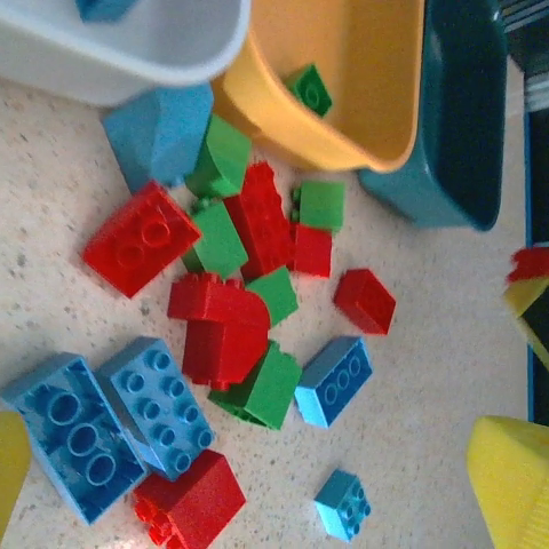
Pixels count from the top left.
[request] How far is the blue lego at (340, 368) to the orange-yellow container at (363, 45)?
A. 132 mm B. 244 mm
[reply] B
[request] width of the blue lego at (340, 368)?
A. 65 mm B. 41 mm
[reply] B
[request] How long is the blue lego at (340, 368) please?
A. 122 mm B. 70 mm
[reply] B
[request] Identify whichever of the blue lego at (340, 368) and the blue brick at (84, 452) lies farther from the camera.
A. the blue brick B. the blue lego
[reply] B
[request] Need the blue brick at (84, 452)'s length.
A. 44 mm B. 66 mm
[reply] B
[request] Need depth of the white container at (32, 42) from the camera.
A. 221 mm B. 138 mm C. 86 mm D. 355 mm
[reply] B
